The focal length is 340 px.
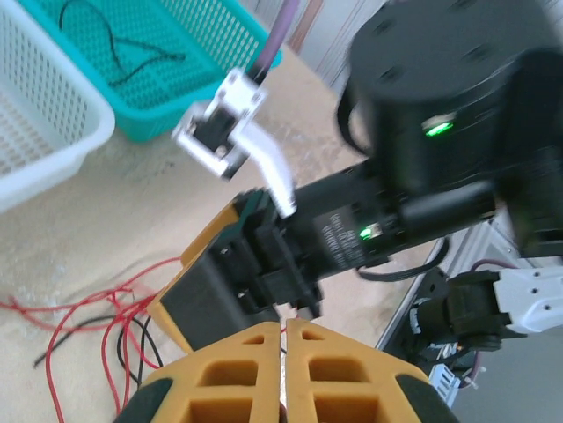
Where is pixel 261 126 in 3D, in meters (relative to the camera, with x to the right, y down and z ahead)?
(-0.027, -0.135, 0.561)

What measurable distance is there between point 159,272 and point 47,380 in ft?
0.468

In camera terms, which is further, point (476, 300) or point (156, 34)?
point (156, 34)

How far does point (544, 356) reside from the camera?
57.9cm

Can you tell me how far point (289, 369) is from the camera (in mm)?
66

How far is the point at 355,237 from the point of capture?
0.180m

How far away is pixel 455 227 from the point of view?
0.584 feet

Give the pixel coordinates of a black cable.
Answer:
(116, 52)

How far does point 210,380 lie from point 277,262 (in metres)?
0.097

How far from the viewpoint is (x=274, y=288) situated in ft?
0.557

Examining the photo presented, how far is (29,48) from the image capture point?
14.33 inches

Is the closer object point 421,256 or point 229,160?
point 229,160

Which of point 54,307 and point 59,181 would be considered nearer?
point 54,307

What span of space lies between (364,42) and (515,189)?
9.7 centimetres

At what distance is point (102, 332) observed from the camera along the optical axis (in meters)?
0.354

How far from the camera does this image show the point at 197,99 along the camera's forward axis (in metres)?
0.399

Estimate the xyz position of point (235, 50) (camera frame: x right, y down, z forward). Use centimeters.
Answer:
(-6.7, -24.7, 53.3)

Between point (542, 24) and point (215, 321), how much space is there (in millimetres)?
174
